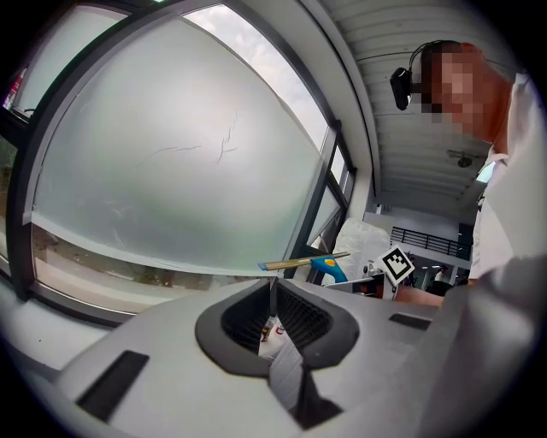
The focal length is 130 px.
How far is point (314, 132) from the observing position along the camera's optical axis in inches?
44.90

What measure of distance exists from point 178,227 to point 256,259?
549 millimetres

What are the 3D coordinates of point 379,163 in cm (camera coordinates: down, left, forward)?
(-83.3, -168.5, 160.2)

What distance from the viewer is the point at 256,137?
0.686 m

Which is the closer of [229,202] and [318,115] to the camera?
[229,202]

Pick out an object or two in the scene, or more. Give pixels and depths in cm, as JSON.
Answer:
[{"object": "squeegee", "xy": [318, 263], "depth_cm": 29.3}]

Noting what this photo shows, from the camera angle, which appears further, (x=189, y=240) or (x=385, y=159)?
(x=385, y=159)

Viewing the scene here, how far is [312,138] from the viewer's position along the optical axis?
1.122 meters

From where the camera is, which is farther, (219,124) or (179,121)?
(219,124)

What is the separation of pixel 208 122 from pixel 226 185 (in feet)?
1.059

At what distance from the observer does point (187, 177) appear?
499 millimetres

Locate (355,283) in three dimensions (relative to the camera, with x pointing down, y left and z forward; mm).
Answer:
(136, -169, 218)

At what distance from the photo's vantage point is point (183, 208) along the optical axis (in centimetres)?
51.2

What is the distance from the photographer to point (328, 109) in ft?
3.605

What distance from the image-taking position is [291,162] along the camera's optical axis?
923mm

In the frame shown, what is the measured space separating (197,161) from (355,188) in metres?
2.074

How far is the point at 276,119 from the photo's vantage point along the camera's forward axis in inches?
29.37

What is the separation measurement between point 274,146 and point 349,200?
1.554m
